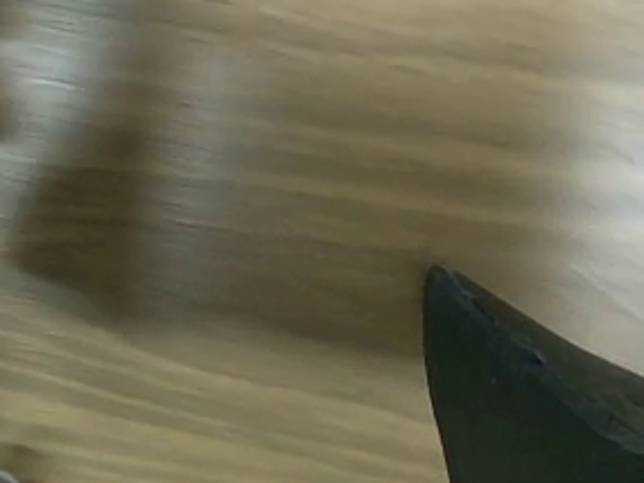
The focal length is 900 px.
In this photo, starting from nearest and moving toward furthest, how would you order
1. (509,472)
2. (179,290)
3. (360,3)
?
(509,472)
(360,3)
(179,290)

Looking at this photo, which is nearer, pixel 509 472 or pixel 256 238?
pixel 509 472

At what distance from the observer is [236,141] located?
0.474 feet

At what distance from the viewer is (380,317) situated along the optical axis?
0.16 metres

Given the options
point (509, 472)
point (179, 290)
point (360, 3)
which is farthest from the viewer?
point (179, 290)

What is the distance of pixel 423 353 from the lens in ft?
0.52

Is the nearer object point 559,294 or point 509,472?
point 509,472

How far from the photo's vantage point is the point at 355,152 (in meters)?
0.14

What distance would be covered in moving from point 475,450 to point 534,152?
0.05m

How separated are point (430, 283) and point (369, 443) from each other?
37mm

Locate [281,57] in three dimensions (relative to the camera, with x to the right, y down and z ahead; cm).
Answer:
(-0.6, -2.9, 13.7)

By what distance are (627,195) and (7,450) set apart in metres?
0.13

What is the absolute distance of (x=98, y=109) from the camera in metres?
0.14

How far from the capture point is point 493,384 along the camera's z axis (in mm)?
114

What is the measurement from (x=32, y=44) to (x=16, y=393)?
72 mm

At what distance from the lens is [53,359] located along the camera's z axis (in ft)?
0.55

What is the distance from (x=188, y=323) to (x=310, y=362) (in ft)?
0.07

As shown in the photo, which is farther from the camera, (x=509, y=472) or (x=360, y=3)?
(x=360, y=3)

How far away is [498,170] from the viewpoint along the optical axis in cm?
14.3

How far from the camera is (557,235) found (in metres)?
0.15

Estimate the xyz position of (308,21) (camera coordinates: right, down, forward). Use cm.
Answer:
(-0.2, -3.3, 13.4)

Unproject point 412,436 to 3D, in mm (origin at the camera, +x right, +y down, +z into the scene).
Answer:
(16, 35, 168)

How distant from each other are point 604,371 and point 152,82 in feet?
0.26
